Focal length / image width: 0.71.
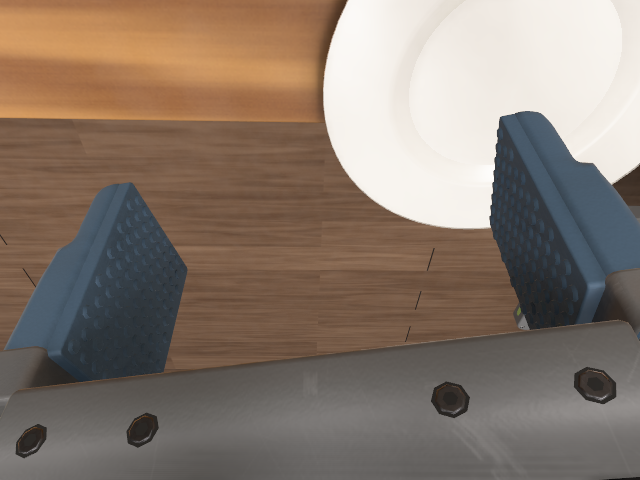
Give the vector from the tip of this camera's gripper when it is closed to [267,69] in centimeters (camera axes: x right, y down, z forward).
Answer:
(-3.8, -11.4, 20.7)

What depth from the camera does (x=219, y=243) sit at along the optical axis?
1774 mm

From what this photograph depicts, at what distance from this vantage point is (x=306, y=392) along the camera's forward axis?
0.065 m

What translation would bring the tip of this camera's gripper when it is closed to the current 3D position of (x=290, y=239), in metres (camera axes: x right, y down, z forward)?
(-0.113, 0.008, 1.633)

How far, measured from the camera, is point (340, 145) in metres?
0.367

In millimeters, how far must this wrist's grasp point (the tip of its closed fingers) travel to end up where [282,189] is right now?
1466

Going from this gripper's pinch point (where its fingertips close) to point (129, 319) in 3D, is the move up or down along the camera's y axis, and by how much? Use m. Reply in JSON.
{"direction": "down", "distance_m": 0.030}

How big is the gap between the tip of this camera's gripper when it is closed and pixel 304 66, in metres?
0.237

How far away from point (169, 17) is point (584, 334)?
0.327m

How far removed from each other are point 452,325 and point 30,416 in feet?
7.491

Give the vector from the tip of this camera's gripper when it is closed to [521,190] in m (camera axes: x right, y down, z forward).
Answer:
(0.044, -0.001, -0.029)

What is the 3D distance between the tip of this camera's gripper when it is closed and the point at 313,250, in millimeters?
1682

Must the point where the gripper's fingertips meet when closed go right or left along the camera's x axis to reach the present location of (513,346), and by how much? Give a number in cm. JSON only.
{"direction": "right", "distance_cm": 2.6}

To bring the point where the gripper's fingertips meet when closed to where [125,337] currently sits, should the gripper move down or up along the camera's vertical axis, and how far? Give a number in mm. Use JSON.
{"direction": "down", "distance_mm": 34}

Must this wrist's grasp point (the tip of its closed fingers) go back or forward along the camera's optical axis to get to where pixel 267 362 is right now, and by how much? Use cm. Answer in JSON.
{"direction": "back", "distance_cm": 6.1}

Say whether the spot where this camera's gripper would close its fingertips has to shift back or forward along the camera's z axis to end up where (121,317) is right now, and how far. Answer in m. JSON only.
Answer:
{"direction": "back", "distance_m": 0.022}

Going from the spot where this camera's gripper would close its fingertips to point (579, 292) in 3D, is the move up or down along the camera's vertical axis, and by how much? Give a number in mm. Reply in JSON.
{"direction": "down", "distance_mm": 19}

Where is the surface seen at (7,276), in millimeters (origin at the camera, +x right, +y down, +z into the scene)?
(-1286, 150, 1900)

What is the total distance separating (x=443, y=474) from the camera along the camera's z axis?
0.179 feet

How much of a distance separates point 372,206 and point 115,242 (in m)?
1.557
